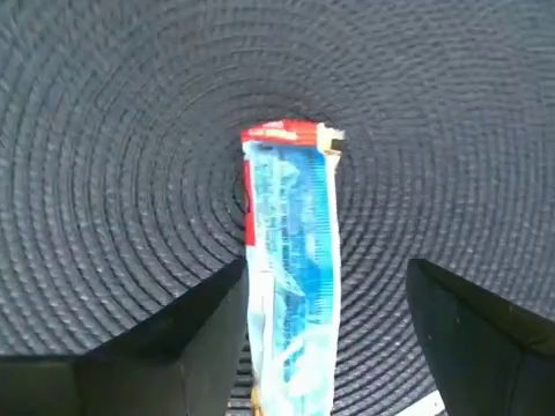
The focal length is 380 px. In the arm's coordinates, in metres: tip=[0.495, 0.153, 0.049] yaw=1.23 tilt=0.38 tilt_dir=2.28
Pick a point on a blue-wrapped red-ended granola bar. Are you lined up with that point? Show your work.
Blue-wrapped red-ended granola bar: at (290, 146)
Going straight down, the gripper lands at: (311, 261)
Gap right in the picture ≈ -0.005 m
Gap up in the picture ≈ 0.039 m
Picture right, in the arm's axes = (cos(yaw), sin(yaw)) = (cos(1.23), sin(1.23)) = (0.334, 0.942)
Picture up, in the arm's axes = (-sin(yaw), cos(yaw)) = (-0.942, 0.334)
Move = gap right × picture right + gap up × picture up = -0.005 × (0.334, 0.942) + 0.039 × (-0.942, 0.334) = (-0.038, 0.008) m
New position = tip + move = (0.495, 0.153) + (-0.038, 0.008) = (0.457, 0.161) m
Distance to move = √((-0.038)² + 0.008²) = 0.039 m
Lined up (within 0.02 m)? 0.039 ≥ 0.02, so no
